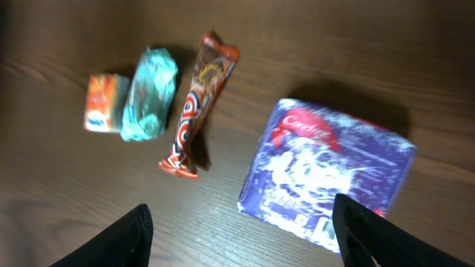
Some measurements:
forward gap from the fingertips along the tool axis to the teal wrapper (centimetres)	20.9
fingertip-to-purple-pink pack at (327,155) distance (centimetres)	13.8
